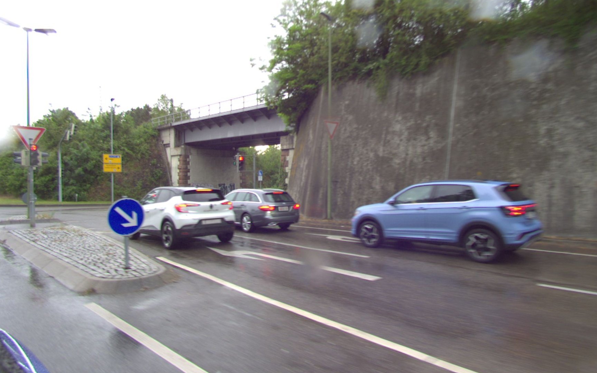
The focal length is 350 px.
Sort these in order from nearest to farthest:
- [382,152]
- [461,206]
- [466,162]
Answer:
[461,206] < [466,162] < [382,152]

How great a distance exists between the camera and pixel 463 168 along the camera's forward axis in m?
10.4

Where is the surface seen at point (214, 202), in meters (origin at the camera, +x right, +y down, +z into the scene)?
(-2.11, 0.38, 8.65)

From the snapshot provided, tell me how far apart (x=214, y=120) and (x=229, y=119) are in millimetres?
1879

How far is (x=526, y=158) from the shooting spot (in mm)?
9331

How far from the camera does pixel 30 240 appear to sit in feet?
30.5

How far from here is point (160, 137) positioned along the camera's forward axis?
43043 mm

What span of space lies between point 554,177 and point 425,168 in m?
3.49

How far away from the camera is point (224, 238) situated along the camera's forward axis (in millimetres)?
9471

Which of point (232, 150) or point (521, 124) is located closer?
point (521, 124)

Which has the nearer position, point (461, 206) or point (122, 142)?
point (461, 206)

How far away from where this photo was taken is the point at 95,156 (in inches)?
1422

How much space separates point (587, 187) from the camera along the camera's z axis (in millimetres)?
8325

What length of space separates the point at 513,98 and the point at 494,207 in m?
5.08

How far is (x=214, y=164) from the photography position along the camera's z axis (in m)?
42.5

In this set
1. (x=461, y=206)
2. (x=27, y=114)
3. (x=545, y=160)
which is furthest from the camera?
(x=27, y=114)

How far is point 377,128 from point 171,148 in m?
33.2

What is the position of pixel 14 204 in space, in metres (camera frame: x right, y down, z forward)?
(-24.87, 1.54, 30.22)

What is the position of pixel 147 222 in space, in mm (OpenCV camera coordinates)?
(-2513, 580, 5740)

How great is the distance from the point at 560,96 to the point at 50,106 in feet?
158

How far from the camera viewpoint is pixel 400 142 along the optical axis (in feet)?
40.1

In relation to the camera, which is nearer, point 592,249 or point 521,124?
point 592,249

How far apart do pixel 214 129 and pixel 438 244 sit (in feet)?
105
